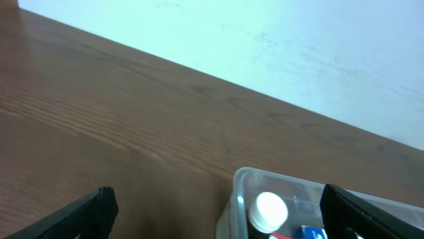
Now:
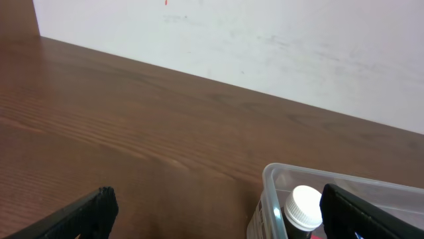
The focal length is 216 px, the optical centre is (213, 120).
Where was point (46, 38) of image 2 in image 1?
[25, 11]
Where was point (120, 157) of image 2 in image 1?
[100, 147]
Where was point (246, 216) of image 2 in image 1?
[218, 211]
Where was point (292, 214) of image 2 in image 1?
[254, 218]
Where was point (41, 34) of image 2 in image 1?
[20, 6]
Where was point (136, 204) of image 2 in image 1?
hidden
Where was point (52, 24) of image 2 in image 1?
out of view
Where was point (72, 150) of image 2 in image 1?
[51, 137]
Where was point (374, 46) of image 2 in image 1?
[357, 53]
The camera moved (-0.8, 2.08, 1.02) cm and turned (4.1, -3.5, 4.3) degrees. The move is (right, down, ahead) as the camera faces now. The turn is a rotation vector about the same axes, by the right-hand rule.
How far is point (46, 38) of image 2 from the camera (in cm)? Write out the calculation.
Match in image 1: (25, 11)
Lens distortion: small
Without the rotation = (25, 11) rotated by (-4.1, 3.5, -4.3) degrees = (46, 47)
Shift in y = 47 - 38 = 9 px, too small to triangulate
Depth by eye ≈ 59.4 cm
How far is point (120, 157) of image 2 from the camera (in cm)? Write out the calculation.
Match in image 1: (100, 147)
Lens distortion: small
Without the rotation = (100, 147) rotated by (-4.1, 3.5, -4.3) degrees = (118, 170)
Shift in y = 170 - 157 = 13 px
Pixels from centre = 170 - 120 = 50 px
Depth = (focal length * move down - pixels from centre * move ahead) / shift = (216 * 2.08 - 50 * 1.02) / 13 = (449.28 - 51) / 13 = 398.28 / 13 = 30.6 cm
